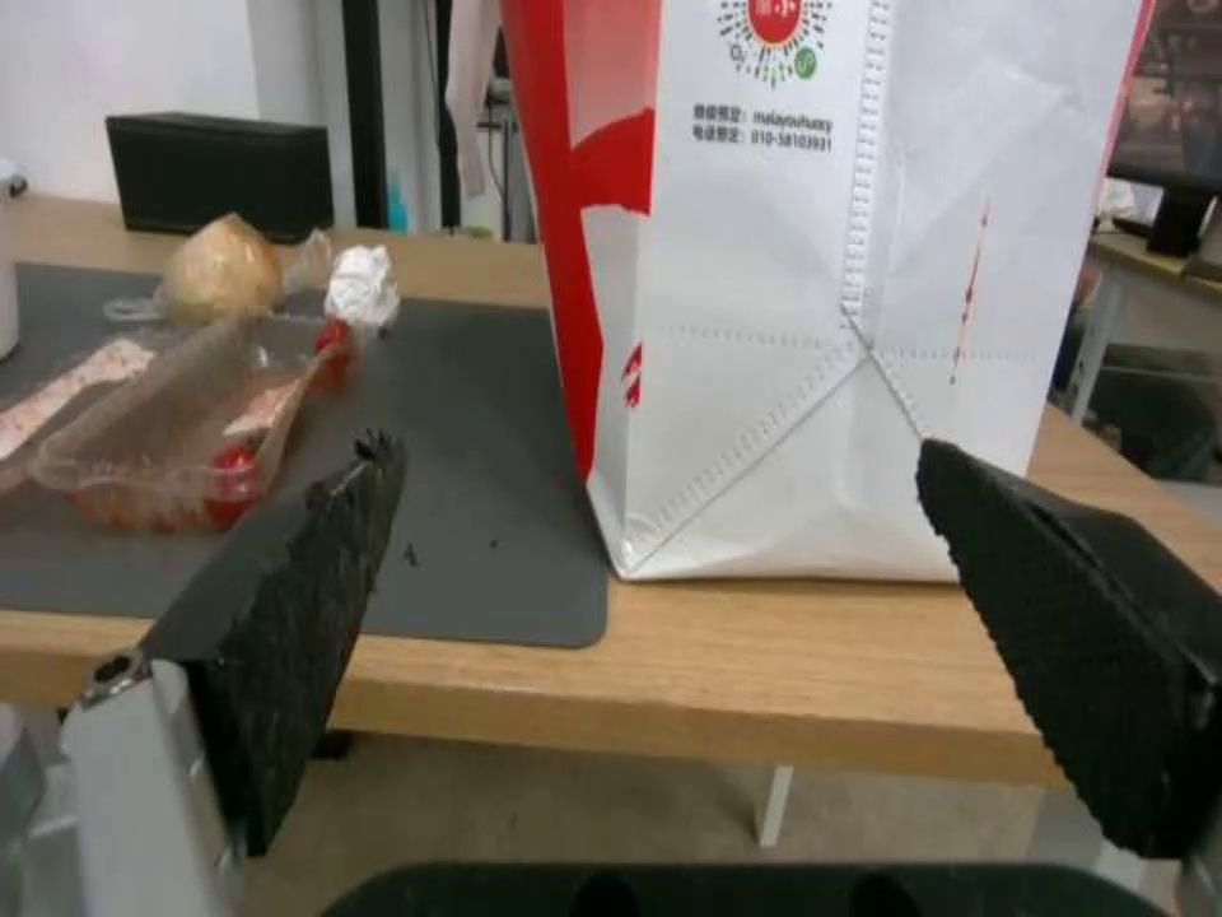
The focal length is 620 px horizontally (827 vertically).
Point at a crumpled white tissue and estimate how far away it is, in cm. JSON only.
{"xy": [363, 285], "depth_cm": 53.3}
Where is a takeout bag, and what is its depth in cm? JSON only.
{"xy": [816, 282], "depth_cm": 26.9}
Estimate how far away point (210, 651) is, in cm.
7.3
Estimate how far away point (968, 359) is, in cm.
27.6
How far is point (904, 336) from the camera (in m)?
0.273
